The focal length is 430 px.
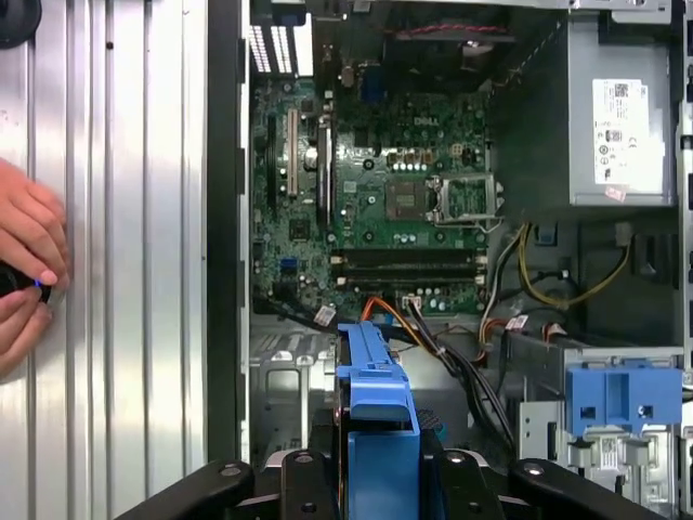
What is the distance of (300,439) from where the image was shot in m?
0.452

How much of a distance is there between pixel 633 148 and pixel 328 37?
0.256 metres

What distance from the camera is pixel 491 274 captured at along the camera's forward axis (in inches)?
17.99

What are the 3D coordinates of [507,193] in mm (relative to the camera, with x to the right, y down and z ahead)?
(159, -70, 418)

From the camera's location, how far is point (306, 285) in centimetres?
43.3

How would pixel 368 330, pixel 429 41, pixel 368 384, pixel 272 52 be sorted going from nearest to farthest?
pixel 368 384, pixel 368 330, pixel 429 41, pixel 272 52

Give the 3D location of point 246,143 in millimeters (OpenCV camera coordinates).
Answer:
(-66, -82, 291)

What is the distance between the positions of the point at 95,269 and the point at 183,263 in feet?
0.303

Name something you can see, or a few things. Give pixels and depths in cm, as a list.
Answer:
- blue carrier (377,401): 13.2 cm

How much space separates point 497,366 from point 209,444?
266 mm

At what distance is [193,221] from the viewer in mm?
456

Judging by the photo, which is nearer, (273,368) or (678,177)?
(678,177)

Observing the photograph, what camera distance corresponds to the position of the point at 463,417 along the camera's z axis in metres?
0.467

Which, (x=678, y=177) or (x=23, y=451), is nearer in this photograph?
(x=678, y=177)

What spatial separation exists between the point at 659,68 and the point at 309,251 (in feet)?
1.073

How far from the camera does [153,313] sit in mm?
453

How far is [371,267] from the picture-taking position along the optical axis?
43.8 centimetres

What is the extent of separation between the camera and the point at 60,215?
43.5cm
